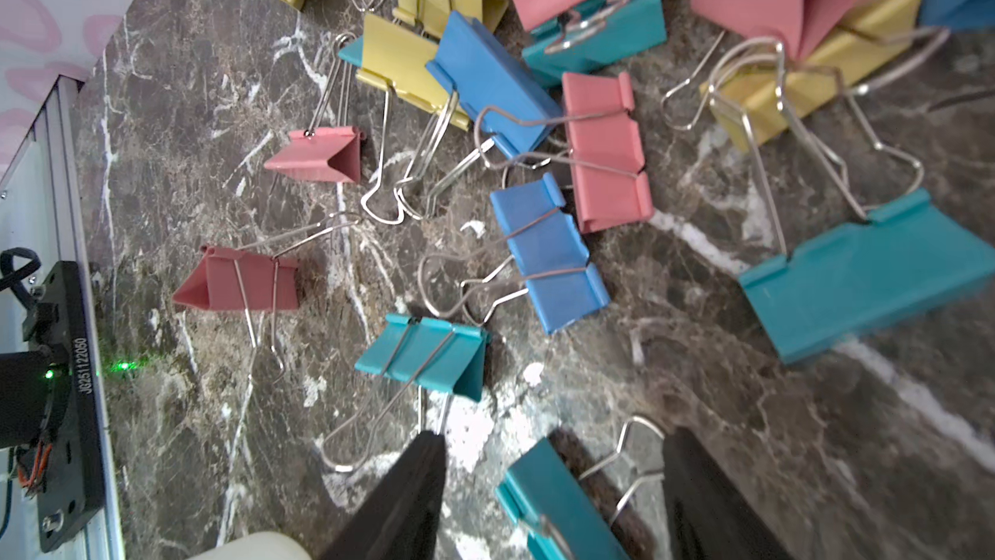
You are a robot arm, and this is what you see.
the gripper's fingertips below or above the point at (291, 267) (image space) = below
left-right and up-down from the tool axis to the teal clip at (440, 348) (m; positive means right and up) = [-0.043, -0.021]
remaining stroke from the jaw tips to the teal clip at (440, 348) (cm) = 5.6
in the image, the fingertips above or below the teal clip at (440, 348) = below
